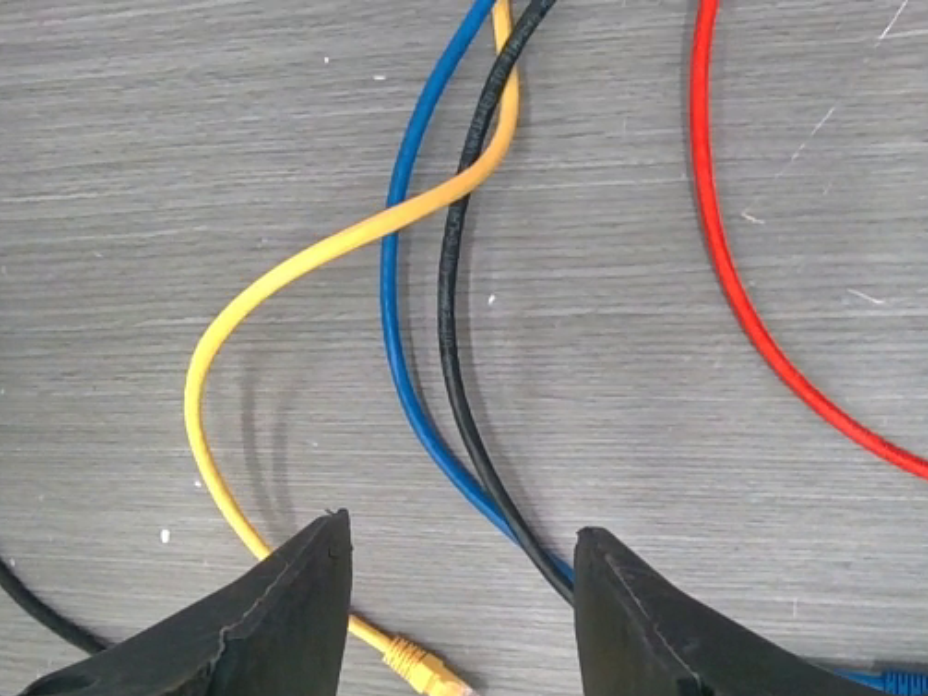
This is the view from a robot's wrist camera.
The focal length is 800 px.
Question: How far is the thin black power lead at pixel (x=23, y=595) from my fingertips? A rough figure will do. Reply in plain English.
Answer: Straight-line range from the fingertips to the thin black power lead at pixel (x=23, y=595): 12 inches.

